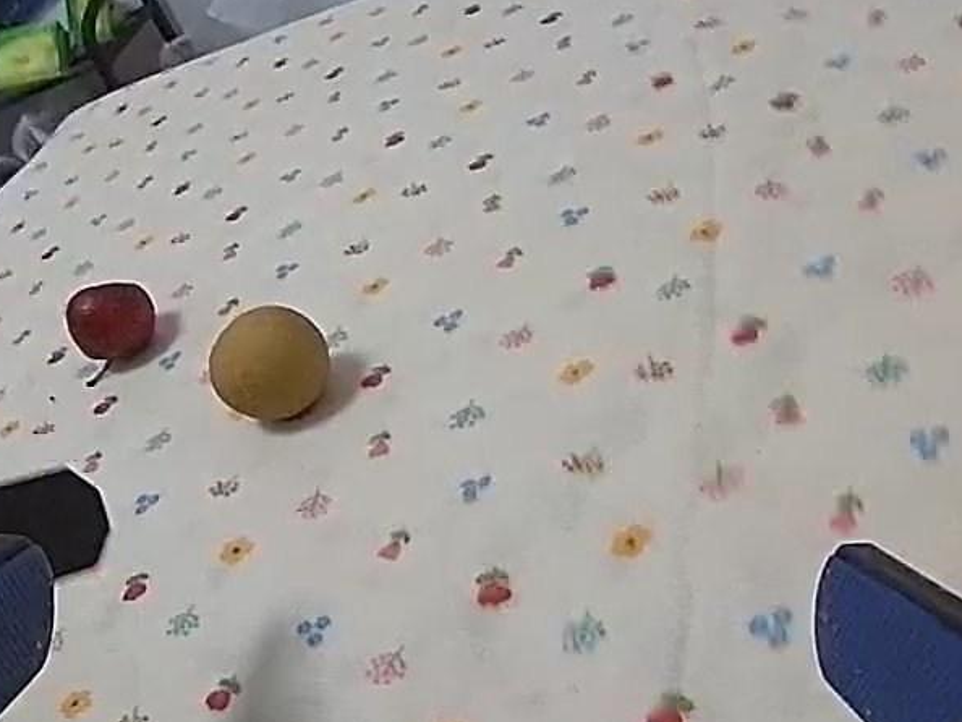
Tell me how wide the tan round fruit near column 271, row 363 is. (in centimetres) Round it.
3 centimetres
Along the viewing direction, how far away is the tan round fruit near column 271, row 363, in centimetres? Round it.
27 centimetres
